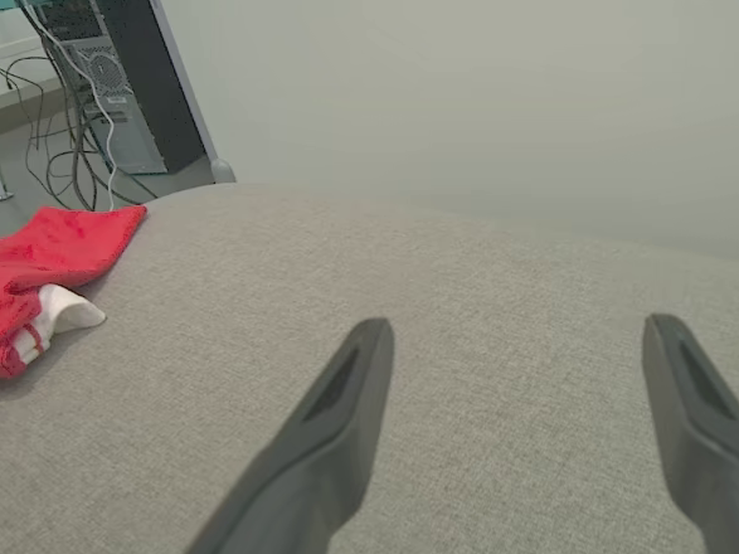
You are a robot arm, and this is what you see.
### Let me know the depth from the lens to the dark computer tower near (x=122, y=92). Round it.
171 cm

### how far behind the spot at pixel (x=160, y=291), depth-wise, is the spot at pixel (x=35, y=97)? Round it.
205 cm

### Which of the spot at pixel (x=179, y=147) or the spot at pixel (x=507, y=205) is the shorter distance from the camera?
The spot at pixel (x=507, y=205)

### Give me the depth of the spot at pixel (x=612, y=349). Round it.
28 cm

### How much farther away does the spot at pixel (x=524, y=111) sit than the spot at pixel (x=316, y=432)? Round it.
59 cm

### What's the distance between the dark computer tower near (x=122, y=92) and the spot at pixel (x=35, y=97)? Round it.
97 cm

